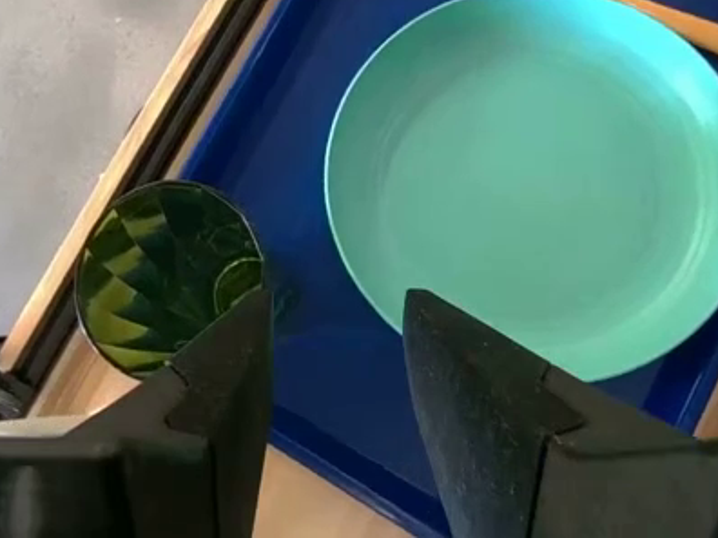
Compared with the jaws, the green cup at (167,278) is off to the left.
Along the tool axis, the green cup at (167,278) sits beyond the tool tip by 0.206 m.
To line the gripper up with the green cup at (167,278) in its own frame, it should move 0.082 m to the left and 0.092 m down.
